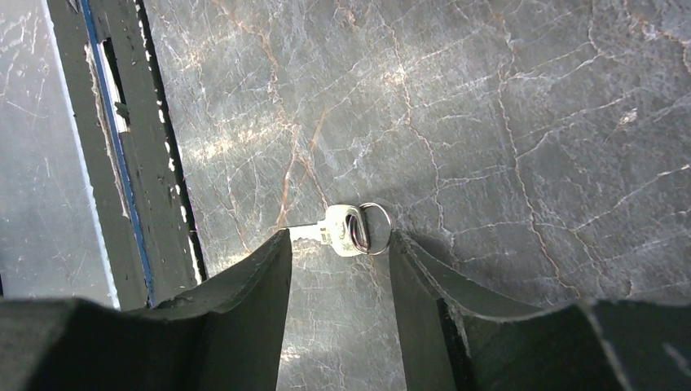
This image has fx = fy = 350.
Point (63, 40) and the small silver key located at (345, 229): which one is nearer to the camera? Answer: The nearer one is the small silver key located at (345, 229).
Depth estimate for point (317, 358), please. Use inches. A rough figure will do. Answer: I'd estimate 7 inches.
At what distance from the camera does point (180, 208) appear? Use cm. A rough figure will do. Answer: Depth: 23 centimetres.
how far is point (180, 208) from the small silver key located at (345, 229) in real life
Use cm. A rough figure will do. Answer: Looks like 14 centimetres.
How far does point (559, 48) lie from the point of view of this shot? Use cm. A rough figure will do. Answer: Its depth is about 11 centimetres.
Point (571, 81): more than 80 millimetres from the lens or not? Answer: yes
